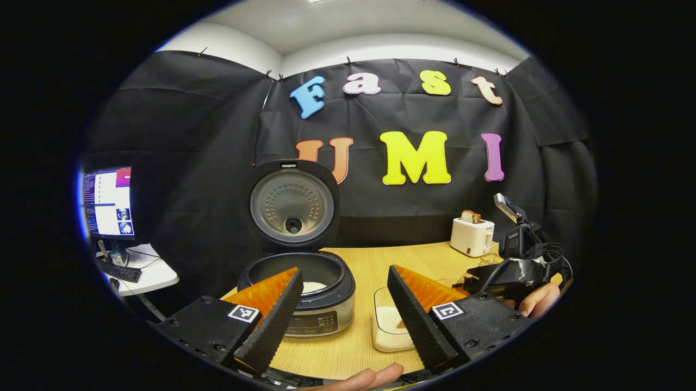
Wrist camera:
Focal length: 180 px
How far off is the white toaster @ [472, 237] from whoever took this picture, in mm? 511 mm
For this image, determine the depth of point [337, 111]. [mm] 821 mm
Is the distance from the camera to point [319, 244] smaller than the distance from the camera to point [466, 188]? yes
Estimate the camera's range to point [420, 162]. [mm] 722 mm
